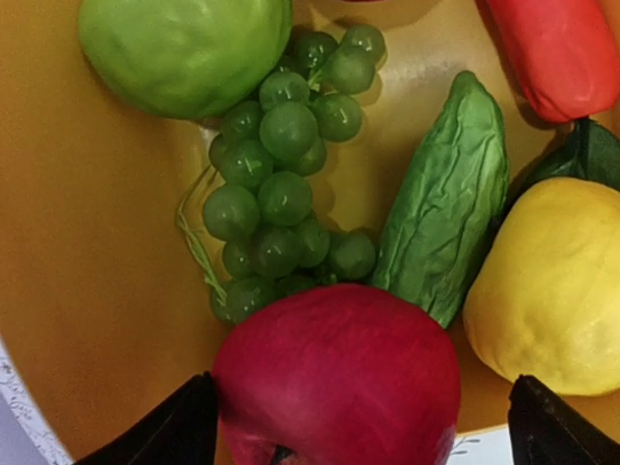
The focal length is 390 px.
How far must the jaws travel forward to reach the level of the yellow lemon? No need to be exact.
Answer: 1 cm
Is the gripper to the left of the yellow lemon in the image?
A: No
B: Yes
Answer: B
Q: Based on the wrist camera image, which vertical direction must the end effector shift to point directly at the yellow lemon?
A: down
B: up
Answer: B
Report the depth value at the red apple located at (339, 376).
A: 8 cm
B: 35 cm
C: 17 cm
D: 73 cm
Answer: A
